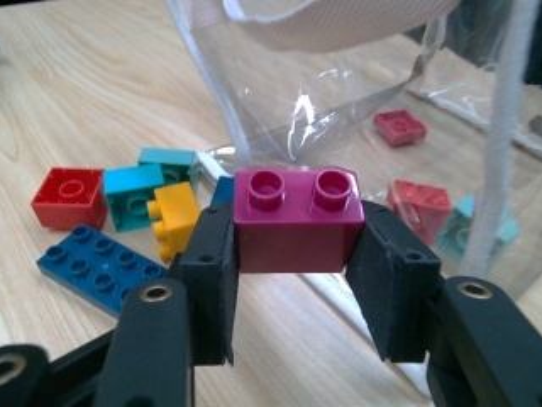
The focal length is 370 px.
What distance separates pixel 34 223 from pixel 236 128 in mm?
130

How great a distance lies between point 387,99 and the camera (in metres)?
0.349

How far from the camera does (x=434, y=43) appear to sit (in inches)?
12.67

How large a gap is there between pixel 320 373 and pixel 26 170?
0.734 ft

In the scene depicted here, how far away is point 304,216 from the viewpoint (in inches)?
3.54

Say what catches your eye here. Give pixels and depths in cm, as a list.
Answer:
- magenta two-stud brick (295, 223): 8.9 cm

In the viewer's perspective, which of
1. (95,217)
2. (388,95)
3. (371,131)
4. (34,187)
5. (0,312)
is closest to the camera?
(0,312)

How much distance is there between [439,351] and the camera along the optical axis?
0.228 ft

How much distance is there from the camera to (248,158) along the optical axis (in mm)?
213

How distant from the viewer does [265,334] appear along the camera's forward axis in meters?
0.177

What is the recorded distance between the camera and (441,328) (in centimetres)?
6.8

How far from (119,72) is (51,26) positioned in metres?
0.146

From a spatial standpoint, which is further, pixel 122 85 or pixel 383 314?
pixel 122 85

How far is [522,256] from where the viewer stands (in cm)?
22.9

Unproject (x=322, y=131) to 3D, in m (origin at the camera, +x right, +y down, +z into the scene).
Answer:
(0.042, -0.059, 0.301)

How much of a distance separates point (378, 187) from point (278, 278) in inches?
4.25

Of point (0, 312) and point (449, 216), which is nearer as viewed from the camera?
point (0, 312)

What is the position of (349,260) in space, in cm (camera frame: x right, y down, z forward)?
(2.1, 1.5, 9.8)
